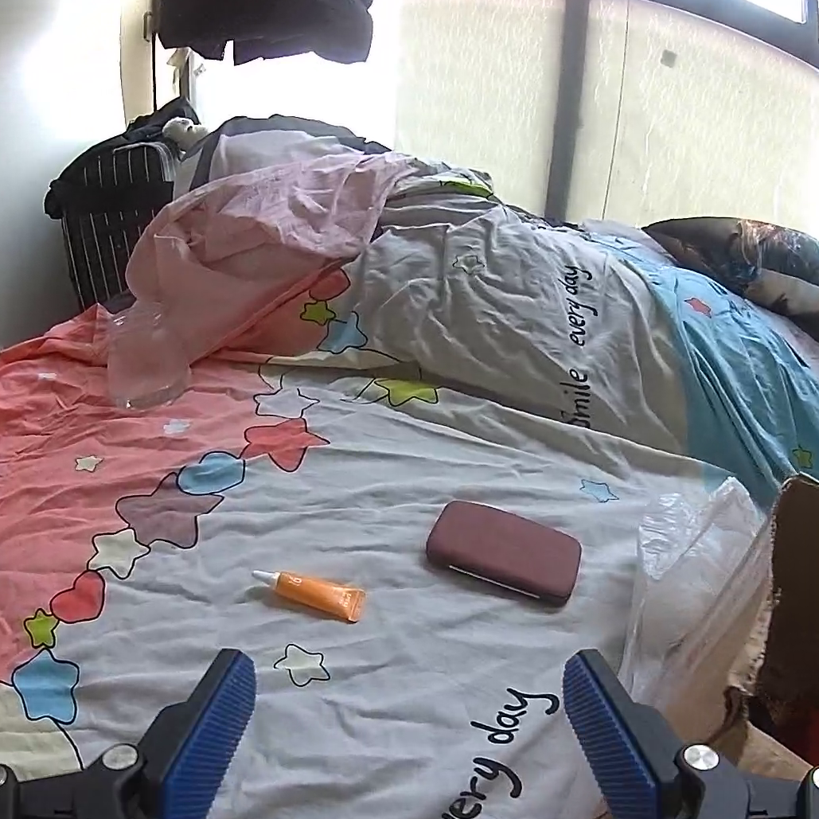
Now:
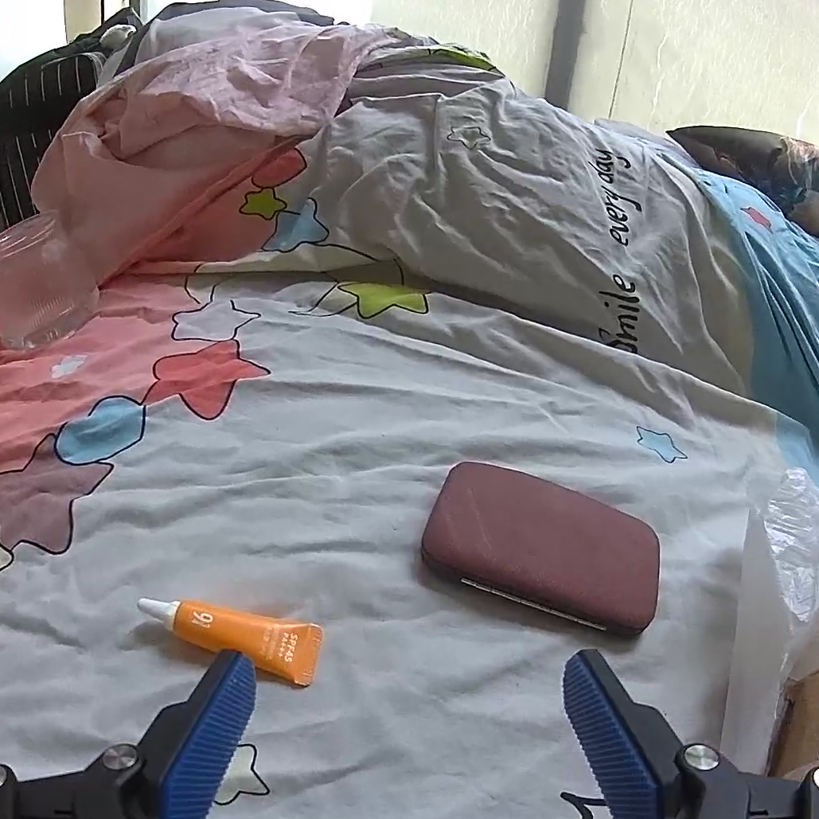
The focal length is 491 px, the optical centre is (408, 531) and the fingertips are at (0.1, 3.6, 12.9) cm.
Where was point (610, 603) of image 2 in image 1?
[543, 582]
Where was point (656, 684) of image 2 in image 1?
[573, 634]
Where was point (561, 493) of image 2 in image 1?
[517, 520]
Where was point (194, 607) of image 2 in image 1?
[289, 575]
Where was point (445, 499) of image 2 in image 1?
[441, 522]
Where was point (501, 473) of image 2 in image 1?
[478, 507]
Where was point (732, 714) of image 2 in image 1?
[625, 650]
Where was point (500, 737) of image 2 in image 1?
[468, 652]
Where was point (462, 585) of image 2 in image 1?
[450, 570]
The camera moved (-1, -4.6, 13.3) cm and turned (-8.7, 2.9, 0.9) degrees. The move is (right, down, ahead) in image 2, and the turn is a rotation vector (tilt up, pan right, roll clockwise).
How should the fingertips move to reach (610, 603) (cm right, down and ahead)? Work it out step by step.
Same point in image 1: (543, 582)
Lens distortion: small
Without the rotation = (543, 582) rotated by (8.7, -2.9, -0.9) degrees = (516, 505)
Parallax in y = 505 - 603 = -98 px
Pixels from centre = 505 - 531 = -26 px
Depth = (focal length · move down - pixels from centre · move ahead) / parallax = (491 · (-4.6) - (-26) · 13.3) / (-98) = (-2258.6 - (-345.8)) / (-98) = -1912.8 / (-98) = 19.5 cm
Right of the camera ≈ 8.7 cm
Down from the camera ≈ 3.1 cm
Offset = (right, down, depth) - fingertips = (8.7, 3.1, 19.5) - (0.1, 3.6, 12.9) = (8.6, -0.5, 6.6) cm
Would closing now pinch that exact spot? no
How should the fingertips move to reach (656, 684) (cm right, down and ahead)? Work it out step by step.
Same point in image 1: (573, 634)
Lens distortion: too large to triangulate
Depth ≈ 17.6 cm
Right of the camera ≈ 10.2 cm
Down from the camera ≈ 6.3 cm
Offset = (right, down, depth) - fingertips = (10.2, 6.3, 17.6) - (0.1, 3.6, 12.9) = (10.1, 2.7, 4.7) cm
Would closing now pinch that exact spot? no
